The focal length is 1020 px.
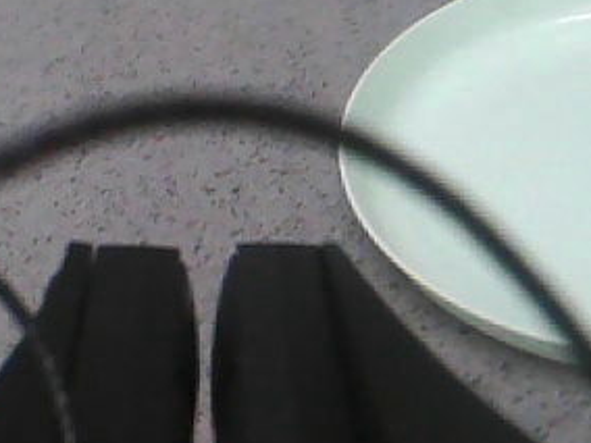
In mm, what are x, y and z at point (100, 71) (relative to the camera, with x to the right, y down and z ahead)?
(-88, -67, 451)

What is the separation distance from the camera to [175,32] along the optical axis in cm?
46.4

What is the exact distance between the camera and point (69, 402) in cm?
8.7

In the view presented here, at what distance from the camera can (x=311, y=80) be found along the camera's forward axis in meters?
0.416

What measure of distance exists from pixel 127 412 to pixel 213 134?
1.048ft

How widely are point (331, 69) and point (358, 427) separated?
0.337m

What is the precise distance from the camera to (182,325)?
10.2cm

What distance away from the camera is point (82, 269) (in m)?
0.109

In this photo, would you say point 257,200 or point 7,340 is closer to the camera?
point 7,340

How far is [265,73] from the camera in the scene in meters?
0.426

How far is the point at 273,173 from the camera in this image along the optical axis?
0.377m

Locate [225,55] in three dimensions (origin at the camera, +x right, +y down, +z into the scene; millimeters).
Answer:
(-30, -73, 442)

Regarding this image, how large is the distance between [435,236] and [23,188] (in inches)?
6.63

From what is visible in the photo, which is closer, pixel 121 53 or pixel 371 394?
pixel 371 394

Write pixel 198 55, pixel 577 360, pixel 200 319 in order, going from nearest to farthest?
1. pixel 577 360
2. pixel 200 319
3. pixel 198 55

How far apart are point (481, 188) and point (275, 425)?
260 millimetres

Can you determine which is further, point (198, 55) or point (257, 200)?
point (198, 55)

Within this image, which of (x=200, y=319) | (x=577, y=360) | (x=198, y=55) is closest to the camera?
(x=577, y=360)

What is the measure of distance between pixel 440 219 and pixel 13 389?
0.834 ft

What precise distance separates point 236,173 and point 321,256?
0.265m

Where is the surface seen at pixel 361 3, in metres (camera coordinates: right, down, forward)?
(0.030, -0.097, 0.452)

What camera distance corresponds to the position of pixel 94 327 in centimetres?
9.8

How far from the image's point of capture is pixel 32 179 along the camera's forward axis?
15.87 inches
